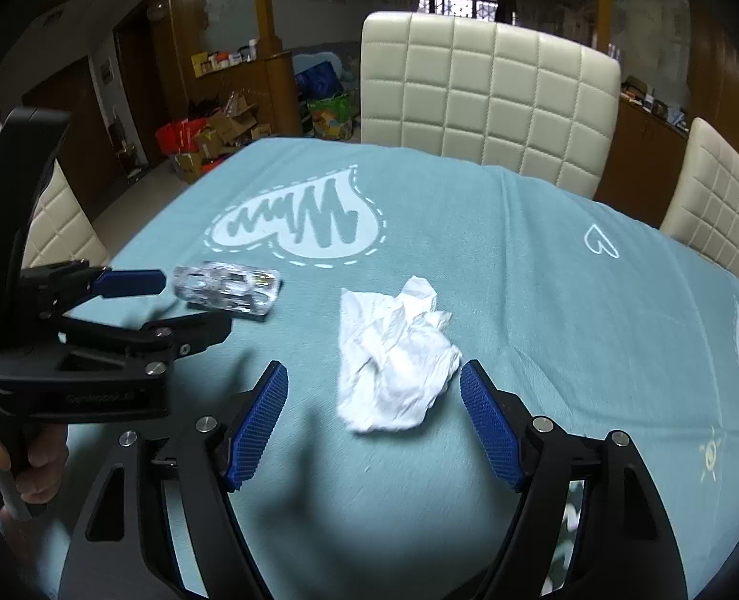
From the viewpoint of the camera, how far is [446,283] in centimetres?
19.2

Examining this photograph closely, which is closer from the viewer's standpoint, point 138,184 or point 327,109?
point 327,109

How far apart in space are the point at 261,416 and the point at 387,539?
0.276ft

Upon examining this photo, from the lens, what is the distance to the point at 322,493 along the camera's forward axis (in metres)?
0.115

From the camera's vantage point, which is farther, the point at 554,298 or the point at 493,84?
the point at 493,84

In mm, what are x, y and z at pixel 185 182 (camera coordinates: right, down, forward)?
(-1603, -1007, 2032)

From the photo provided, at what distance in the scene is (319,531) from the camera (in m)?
0.103

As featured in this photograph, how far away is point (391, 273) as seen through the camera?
0.199 meters

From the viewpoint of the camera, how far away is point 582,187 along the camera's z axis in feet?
1.088

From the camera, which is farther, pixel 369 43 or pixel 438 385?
pixel 369 43

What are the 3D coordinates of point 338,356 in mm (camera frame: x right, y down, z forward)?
(-17, 32, 162)

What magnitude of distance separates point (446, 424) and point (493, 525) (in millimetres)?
61

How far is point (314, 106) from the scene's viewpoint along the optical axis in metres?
1.977

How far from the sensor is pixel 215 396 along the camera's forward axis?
0.147 meters

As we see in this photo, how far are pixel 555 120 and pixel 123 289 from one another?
1.689 feet

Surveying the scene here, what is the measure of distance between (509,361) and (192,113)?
253.8cm

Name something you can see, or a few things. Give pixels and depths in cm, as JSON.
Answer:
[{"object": "blister pack", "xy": [229, 288], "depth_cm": 16.5}, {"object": "tissue", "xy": [398, 364], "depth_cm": 12.5}]

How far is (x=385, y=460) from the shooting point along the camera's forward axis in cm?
12.6
